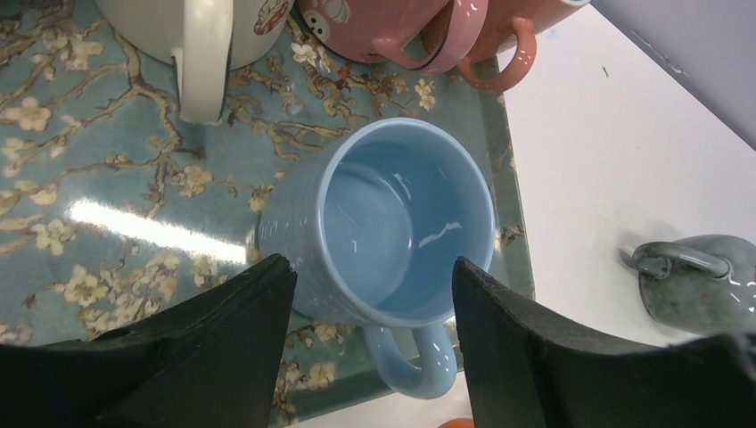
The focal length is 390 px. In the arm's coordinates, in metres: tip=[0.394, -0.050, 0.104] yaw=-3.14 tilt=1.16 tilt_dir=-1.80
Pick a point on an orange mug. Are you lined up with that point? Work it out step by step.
Orange mug: pixel (518, 18)
Spot straight below the gripper: (306, 275)
Gap right in the image: about 0.096 m
Gap up in the image: about 0.149 m
Image right, in the arm's axes = (cos(yaw), sin(yaw)) = (cos(-3.14), sin(-3.14)) = (-1.000, -0.002)
Image up, in the arm's axes = (-sin(yaw), cos(yaw)) = (0.002, -1.000)
Move = gap right * image right + gap up * image up = 0.096 * (-1.000, -0.002) + 0.149 * (0.002, -1.000) = (-0.096, -0.149) m
New position = tip + move = (0.394, -0.050) + (-0.096, -0.149) = (0.298, -0.199) m
Length of the move = sqrt((-0.096)^2 + (-0.149)^2) = 0.177 m
Lined up (within 0.02 m)? 0.177 >= 0.02, so no
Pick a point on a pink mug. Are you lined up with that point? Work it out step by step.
Pink mug: pixel (365, 28)
Spot straight below the gripper: (306, 275)
Gap right in the image: about 0.014 m
Gap up in the image: about 0.138 m
Image right, in the arm's axes = (cos(yaw), sin(yaw)) = (cos(-3.14), sin(-3.14)) = (-1.000, -0.002)
Image up, in the arm's axes = (-sin(yaw), cos(yaw)) = (0.002, -1.000)
Move = gap right * image right + gap up * image up = 0.014 * (-1.000, -0.002) + 0.138 * (0.002, -1.000) = (-0.014, -0.138) m
New position = tip + move = (0.394, -0.050) + (-0.014, -0.138) = (0.380, -0.188) m
Length of the move = sqrt((-0.014)^2 + (-0.138)^2) = 0.139 m
Lined up (within 0.02 m)? 0.139 >= 0.02, so no
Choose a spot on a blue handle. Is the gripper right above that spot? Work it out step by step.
Blue handle: pixel (421, 382)
Spot straight below the gripper: (306, 275)
Gap right in the image: about 0.037 m
Gap up in the image: about -0.051 m
Image right, in the arm's axes = (cos(yaw), sin(yaw)) = (cos(-3.14), sin(-3.14)) = (-1.000, -0.002)
Image up, in the arm's axes = (-sin(yaw), cos(yaw)) = (0.002, -1.000)
Move = gap right * image right + gap up * image up = 0.037 * (-1.000, -0.002) + (-0.051) * (0.002, -1.000) = (-0.037, 0.051) m
New position = tip + move = (0.394, -0.050) + (-0.037, 0.051) = (0.357, 0.001) m
Length of the move = sqrt((-0.037)^2 + 0.051^2) = 0.063 m
Lined up (within 0.02 m)? 0.063 >= 0.02, so no
